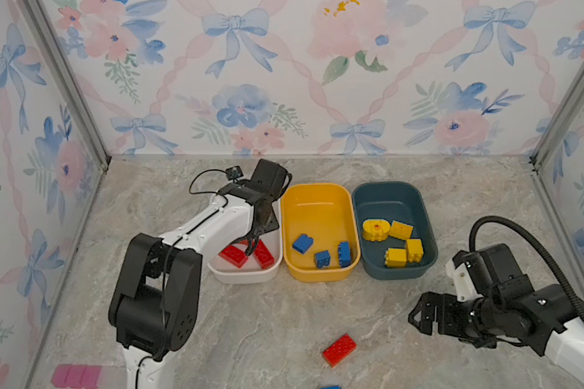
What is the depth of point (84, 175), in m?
1.188
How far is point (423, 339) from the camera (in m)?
0.916
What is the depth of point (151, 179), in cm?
118.9
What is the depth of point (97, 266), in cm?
102.4
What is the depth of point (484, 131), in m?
1.211
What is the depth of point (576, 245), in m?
1.116
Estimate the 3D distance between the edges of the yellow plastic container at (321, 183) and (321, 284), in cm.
23.8
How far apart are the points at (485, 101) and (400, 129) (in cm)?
21.7
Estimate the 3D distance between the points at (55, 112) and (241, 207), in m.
0.625
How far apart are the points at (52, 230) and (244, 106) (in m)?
0.526
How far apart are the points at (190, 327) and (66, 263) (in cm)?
64.8
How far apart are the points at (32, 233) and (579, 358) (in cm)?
97.6
